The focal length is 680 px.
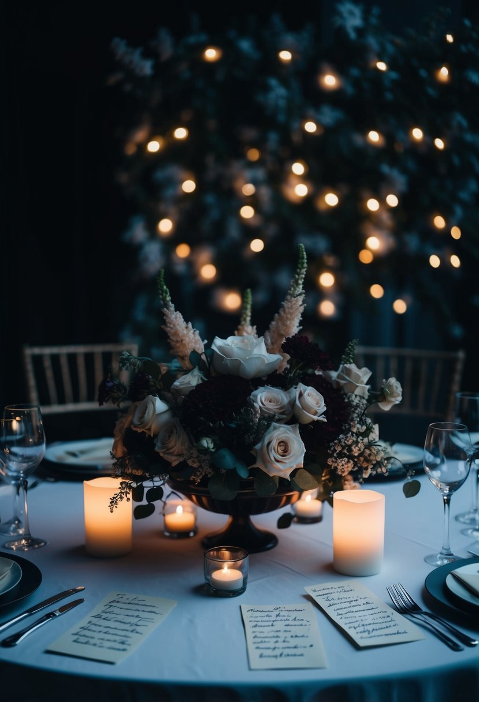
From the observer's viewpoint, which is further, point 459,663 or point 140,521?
point 140,521

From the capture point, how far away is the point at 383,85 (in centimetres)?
299

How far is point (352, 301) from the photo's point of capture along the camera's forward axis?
122 inches

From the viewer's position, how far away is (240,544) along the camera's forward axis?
46.4 inches

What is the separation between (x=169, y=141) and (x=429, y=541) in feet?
7.86

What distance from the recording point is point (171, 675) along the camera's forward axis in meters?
0.76

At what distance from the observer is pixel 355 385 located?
45.2 inches

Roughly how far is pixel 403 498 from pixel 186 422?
598 mm

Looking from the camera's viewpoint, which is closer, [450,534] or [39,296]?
[450,534]

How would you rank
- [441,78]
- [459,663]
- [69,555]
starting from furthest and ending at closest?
[441,78], [69,555], [459,663]

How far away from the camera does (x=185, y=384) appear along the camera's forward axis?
1100 mm

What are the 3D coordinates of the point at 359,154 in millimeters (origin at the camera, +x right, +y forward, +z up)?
(541, 3066, 890)

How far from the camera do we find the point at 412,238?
3039 mm

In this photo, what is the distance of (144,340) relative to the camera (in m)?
3.11

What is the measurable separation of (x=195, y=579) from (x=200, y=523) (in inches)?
10.4

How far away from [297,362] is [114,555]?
44cm

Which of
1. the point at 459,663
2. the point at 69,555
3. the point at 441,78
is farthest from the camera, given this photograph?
the point at 441,78

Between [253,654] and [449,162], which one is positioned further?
[449,162]

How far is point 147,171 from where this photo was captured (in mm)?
3193

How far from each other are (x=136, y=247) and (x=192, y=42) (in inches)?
37.2

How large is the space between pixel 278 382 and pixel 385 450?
211 millimetres

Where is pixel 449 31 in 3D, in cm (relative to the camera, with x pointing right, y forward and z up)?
(90, 291, 137)

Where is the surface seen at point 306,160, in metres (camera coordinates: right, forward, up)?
(0.31, 3.11, 0.87)
